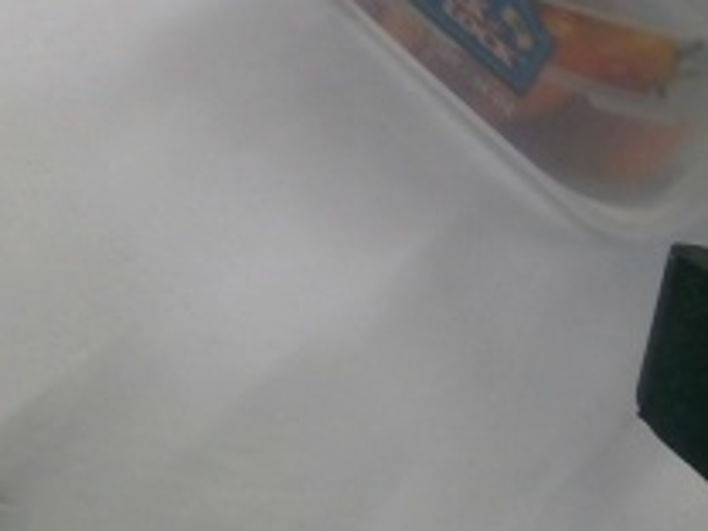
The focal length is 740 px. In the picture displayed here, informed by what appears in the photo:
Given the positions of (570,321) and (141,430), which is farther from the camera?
(570,321)

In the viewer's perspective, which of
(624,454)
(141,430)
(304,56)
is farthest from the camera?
(304,56)

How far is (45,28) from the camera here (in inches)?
5.96

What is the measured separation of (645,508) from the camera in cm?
13.4

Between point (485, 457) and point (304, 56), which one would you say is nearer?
point (485, 457)

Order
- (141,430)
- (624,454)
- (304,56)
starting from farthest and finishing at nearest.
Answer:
(304,56) > (624,454) > (141,430)

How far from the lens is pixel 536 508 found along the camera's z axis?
0.13m

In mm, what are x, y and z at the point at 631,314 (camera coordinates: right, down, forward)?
(54, 10, 153)

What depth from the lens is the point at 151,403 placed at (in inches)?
4.74

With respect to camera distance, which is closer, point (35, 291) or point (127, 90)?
point (35, 291)

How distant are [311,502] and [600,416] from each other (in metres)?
0.06

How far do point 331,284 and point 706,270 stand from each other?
67 millimetres

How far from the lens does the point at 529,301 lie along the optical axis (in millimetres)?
148

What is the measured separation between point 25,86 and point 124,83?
0.065ft

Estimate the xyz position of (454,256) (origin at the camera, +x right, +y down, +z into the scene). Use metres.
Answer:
(0.019, -0.002, 0.149)

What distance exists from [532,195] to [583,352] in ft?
0.12

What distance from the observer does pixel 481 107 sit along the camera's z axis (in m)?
0.17

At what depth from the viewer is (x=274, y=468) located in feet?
0.40

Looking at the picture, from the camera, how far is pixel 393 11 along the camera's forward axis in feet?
0.58

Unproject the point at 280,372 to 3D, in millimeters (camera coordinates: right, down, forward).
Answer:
(-13, 19, 129)

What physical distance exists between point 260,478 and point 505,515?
0.137 ft

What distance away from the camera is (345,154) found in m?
0.15

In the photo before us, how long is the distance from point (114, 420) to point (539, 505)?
0.07m
